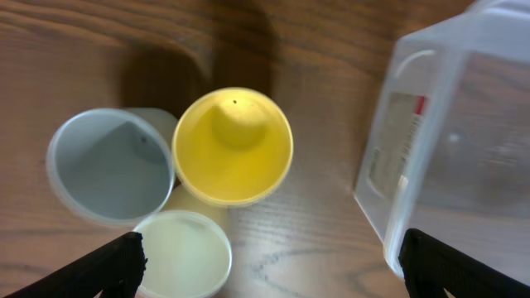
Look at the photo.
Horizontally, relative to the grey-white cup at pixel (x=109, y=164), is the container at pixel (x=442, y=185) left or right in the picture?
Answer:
Right
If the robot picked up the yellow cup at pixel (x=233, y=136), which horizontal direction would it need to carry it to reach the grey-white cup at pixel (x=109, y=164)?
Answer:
Left
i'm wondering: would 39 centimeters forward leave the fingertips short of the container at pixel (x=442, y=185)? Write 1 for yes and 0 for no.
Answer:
0
